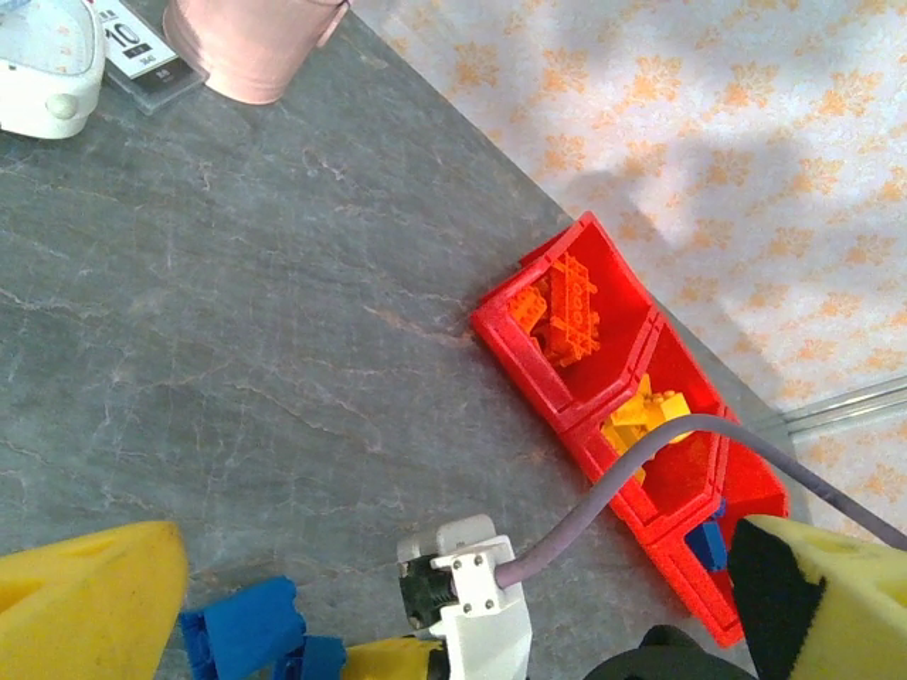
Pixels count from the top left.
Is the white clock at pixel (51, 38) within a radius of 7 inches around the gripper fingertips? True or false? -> False
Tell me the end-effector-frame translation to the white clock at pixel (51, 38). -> Left by 8.1 inches, then up by 3.5 inches, then forward by 9.7 inches
